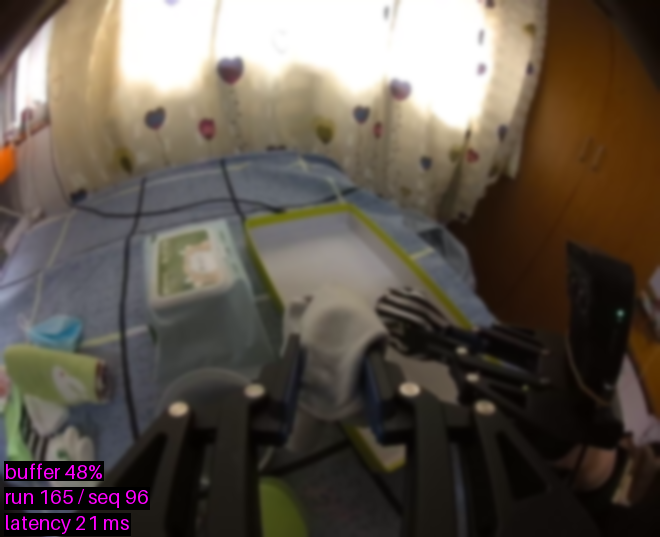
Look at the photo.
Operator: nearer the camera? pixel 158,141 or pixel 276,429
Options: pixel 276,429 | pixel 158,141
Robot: pixel 276,429
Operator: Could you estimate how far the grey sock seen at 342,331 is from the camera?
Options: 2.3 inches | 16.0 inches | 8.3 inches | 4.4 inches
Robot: 4.4 inches
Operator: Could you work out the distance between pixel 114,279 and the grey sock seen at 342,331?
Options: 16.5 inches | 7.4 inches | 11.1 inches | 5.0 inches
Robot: 11.1 inches
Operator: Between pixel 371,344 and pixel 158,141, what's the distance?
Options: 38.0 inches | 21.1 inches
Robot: 21.1 inches
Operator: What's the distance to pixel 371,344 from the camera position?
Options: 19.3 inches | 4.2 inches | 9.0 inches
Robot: 4.2 inches
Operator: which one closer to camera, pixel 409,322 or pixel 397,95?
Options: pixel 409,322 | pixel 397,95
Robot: pixel 409,322
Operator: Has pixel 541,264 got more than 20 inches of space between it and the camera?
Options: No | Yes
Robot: Yes
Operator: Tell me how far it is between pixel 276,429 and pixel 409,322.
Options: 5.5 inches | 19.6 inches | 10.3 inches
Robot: 5.5 inches
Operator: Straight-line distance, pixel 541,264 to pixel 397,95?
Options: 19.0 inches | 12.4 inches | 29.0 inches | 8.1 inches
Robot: 29.0 inches
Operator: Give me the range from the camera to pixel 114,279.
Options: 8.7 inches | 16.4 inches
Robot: 8.7 inches
